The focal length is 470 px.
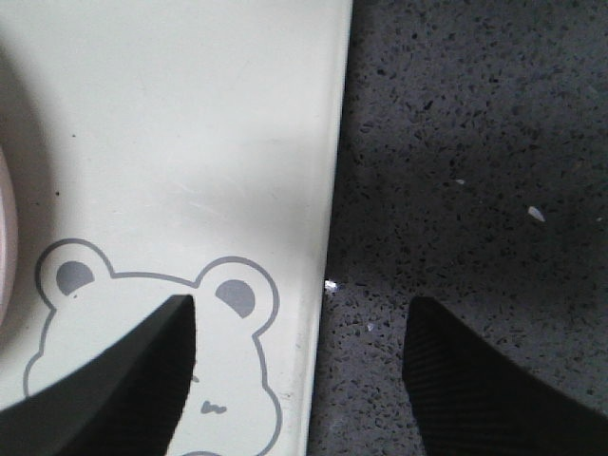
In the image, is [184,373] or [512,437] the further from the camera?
[184,373]

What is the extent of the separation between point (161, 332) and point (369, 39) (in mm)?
132

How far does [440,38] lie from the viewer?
17.3 centimetres

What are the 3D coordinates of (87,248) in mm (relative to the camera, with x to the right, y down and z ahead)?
(-91, 15, 200)

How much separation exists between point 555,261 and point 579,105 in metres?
0.057

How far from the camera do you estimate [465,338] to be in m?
0.095

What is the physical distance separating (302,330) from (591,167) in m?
0.123

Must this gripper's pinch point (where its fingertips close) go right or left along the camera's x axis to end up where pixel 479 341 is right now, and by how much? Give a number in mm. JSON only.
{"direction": "right", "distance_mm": 35}

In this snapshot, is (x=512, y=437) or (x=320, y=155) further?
(x=320, y=155)

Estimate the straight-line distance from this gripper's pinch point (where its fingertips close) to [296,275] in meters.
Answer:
0.065

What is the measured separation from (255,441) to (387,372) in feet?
0.207

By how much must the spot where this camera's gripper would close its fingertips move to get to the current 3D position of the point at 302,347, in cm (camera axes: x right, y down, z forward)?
(0.0, 2.3, 6.5)

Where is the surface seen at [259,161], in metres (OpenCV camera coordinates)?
(-0.017, -0.020, 0.184)

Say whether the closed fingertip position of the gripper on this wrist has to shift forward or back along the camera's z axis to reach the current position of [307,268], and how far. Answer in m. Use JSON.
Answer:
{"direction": "forward", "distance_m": 0.062}

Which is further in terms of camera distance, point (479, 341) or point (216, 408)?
point (216, 408)

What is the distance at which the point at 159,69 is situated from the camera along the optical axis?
0.186 m

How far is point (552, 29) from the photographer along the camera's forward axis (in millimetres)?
168

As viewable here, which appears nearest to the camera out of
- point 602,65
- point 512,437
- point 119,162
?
point 512,437

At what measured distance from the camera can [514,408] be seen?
0.071m

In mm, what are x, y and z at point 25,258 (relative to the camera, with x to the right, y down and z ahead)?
(-119, 20, 204)

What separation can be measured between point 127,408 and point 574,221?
16.3cm

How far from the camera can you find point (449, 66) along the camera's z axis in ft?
0.570

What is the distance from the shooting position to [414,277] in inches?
7.20

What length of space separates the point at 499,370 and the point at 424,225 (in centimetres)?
9.9

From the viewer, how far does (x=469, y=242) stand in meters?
0.178

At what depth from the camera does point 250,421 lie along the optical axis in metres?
0.199

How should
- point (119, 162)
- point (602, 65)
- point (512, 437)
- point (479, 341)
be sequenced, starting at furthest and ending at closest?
point (119, 162)
point (602, 65)
point (479, 341)
point (512, 437)
